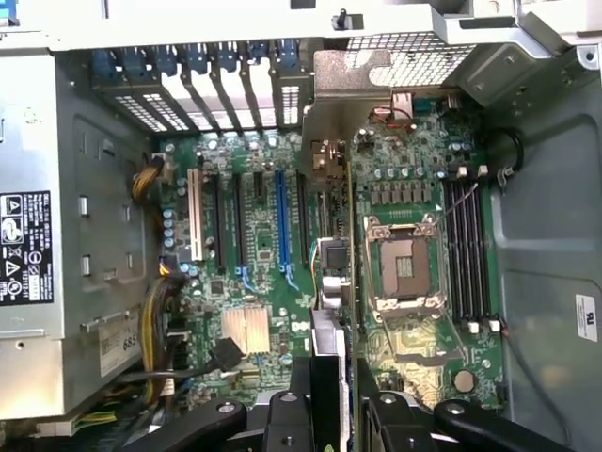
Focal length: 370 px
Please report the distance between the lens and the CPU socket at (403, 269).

35.9 centimeters

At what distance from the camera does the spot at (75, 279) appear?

22.3 centimeters

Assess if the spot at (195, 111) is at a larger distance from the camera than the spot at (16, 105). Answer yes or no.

yes

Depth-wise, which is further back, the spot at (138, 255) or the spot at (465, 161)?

the spot at (465, 161)

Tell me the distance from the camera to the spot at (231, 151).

36.3 centimeters

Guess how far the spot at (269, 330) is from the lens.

35.5 centimeters

